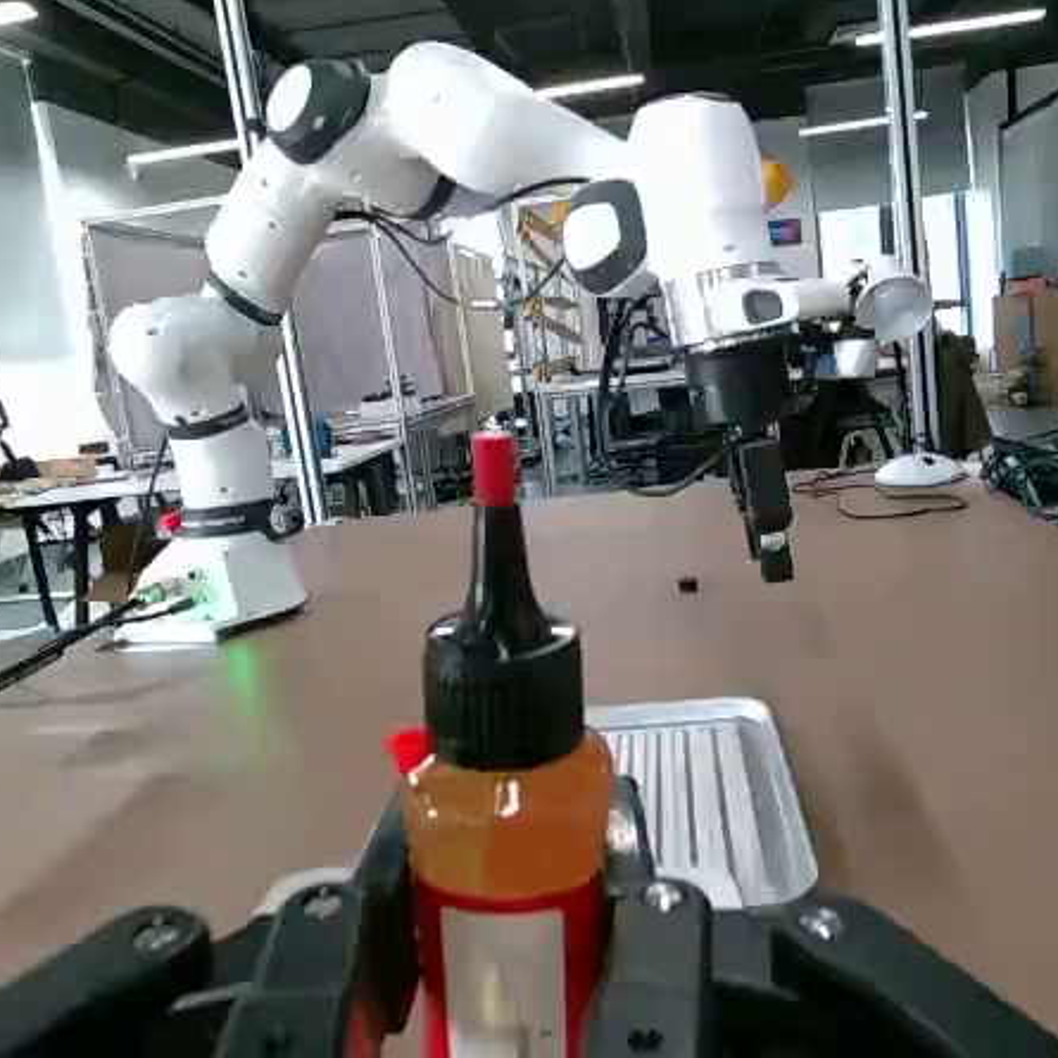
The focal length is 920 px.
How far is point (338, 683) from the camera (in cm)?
87.9
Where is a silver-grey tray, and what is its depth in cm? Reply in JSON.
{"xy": [704, 759], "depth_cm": 63.3}
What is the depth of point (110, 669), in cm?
101.2
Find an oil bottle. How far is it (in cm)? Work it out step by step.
Pixel: (505, 809)
Edges: (431, 745), (605, 745)
Size in the image = 605 - 431 = 174 px
Physical size ~ 2.3 cm
Depth = focal length * physical size / size in the image = 920 * 2.3 / 174 = 12.2 cm
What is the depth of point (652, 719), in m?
0.701
